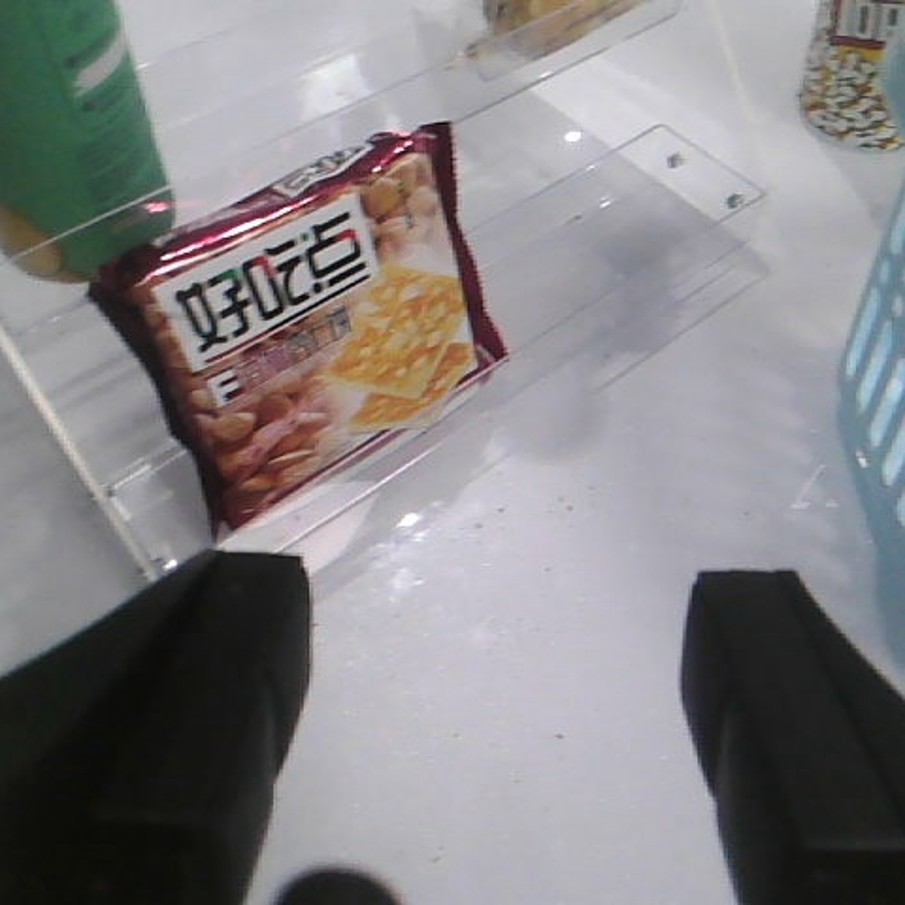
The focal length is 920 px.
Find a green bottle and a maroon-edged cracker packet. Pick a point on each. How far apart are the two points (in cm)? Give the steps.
Green bottle: at (29, 85), depth ≈ 28.0 cm
Maroon-edged cracker packet: at (306, 321), depth ≈ 34.6 cm
Offset in the image plane ≈ 9.4 cm
Depth offset = 34.6 - 28.0 = 6.6 cm
Straight-line distance = √(offset in the image plane² + depth offset²) = √(9.4² + 6.6²) = 11.5 cm
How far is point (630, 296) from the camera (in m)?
0.48
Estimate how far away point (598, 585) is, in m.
0.38
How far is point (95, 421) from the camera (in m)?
0.43
